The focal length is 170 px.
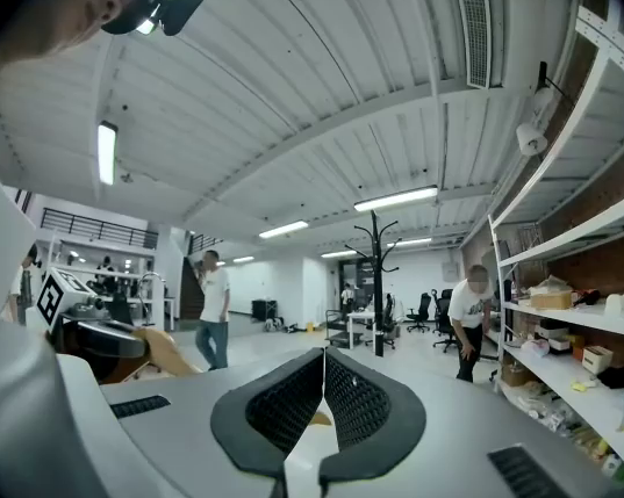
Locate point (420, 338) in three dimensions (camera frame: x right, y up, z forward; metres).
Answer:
(2.704, -2.216, 3.593)

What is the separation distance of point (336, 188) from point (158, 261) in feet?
12.881

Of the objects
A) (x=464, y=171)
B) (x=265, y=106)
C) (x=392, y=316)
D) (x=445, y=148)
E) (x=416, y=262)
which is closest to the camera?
(x=265, y=106)

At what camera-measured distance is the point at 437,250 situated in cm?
500.2

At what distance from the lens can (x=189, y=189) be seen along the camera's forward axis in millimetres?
2661

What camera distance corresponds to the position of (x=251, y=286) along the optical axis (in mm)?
6214

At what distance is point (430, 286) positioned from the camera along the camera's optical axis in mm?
4904

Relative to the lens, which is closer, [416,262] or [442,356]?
[442,356]

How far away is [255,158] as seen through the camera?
7.144 feet

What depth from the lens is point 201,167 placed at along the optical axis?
2.249 meters

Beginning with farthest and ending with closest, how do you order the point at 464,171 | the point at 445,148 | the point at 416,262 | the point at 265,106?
1. the point at 416,262
2. the point at 464,171
3. the point at 445,148
4. the point at 265,106

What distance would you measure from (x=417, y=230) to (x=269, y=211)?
400.3 cm

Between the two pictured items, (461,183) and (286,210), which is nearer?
(461,183)

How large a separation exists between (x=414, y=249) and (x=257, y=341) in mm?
5586

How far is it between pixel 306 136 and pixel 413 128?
46.15 inches

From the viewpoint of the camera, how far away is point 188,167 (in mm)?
2198

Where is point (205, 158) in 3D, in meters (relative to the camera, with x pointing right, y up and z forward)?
(-1.452, 1.247, 2.071)

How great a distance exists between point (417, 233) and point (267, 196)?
4.068 meters

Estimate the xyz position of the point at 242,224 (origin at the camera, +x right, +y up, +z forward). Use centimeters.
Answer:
(-174.2, 62.3, 423.7)

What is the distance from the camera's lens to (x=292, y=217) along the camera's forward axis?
400.3 centimetres

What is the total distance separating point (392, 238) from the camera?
16.107 ft

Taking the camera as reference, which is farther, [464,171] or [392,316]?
[392,316]

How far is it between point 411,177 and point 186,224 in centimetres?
476.5
